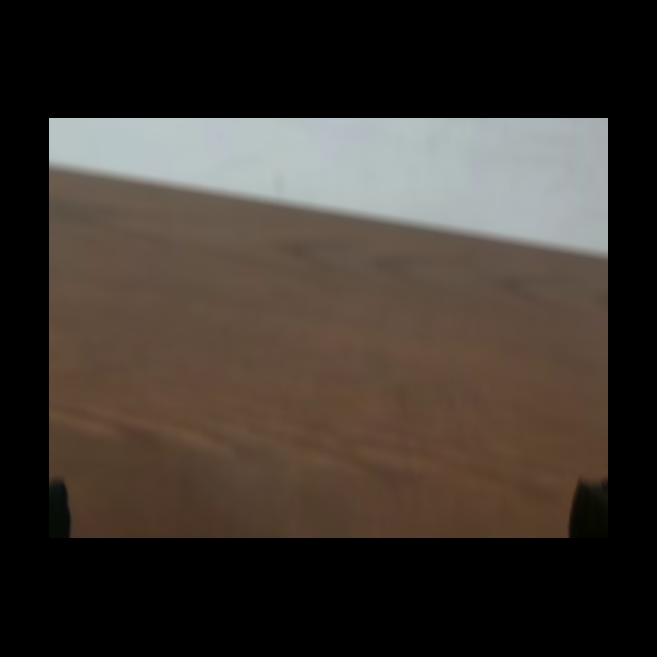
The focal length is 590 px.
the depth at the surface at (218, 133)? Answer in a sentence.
The image puts the surface at (218, 133) at a depth of 0.57 m.

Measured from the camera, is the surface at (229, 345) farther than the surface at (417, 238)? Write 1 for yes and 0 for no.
0

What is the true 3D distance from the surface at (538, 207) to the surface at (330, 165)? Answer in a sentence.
The 3D distance between the surface at (538, 207) and the surface at (330, 165) comes to 0.22 m.

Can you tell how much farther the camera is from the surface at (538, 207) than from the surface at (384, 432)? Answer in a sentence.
Depth-wise, the surface at (538, 207) exceeds the surface at (384, 432) by 0.25 m.

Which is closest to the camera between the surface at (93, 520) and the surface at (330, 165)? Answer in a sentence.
The surface at (93, 520) and the surface at (330, 165) differ in depth, and the closer of them is the surface at (93, 520).

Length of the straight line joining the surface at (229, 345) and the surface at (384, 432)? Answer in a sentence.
The distance of the surface at (229, 345) from the surface at (384, 432) is about 0.12 m.

